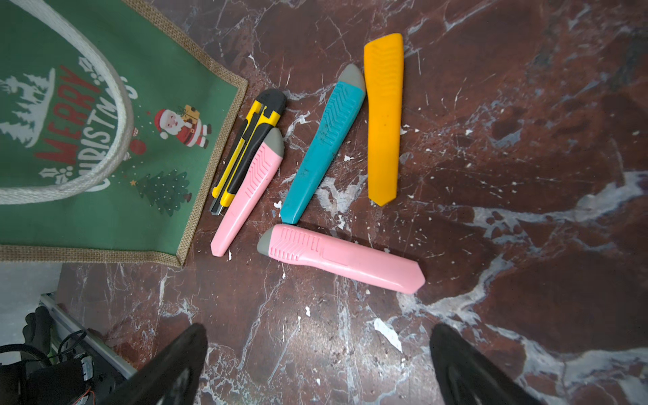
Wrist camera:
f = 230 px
check: width of the orange knife located at column 384, row 116 < 1.5 centimetres? Write 1 for yes and 0 for no. 0
Tell me the distance from the viewpoint to the orange knife located at column 384, row 116. [centimeters] 19.5
Sanity check: how long is the orange knife located at column 384, row 116 really (centimeters)? 14.0
Which one is less deep in the scene, the yellow-black knife located at column 249, row 147 or the teal knife located at column 323, row 143? teal knife
Estimate the physical length of the pink knife located at column 343, row 259 from the picture. [centimeters] 15.3
